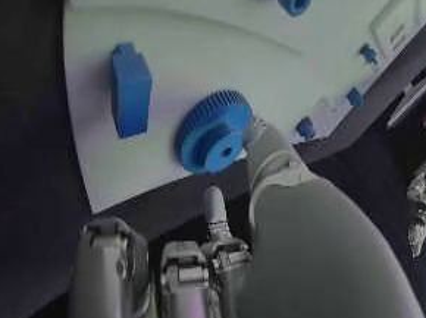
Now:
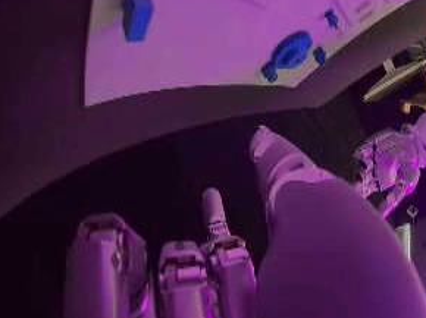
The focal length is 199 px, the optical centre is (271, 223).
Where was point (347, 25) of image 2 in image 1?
[382, 57]
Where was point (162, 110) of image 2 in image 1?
[189, 194]
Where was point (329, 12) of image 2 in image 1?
[365, 47]
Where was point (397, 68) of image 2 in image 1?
[415, 85]
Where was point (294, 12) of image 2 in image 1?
[331, 52]
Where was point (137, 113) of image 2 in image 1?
[159, 204]
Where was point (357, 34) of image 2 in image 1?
[390, 63]
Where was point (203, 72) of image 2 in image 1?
hidden
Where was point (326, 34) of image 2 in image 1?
[362, 72]
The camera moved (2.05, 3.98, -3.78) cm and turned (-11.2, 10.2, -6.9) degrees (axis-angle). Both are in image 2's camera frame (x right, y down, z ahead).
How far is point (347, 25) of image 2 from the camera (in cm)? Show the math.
Match in image 1: (382, 57)
Lens distortion: too large to triangulate
Estimated depth: about 23.9 cm
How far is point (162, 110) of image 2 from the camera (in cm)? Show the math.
Match in image 1: (189, 194)
Lens distortion: too large to triangulate
Estimated depth: about 21.7 cm
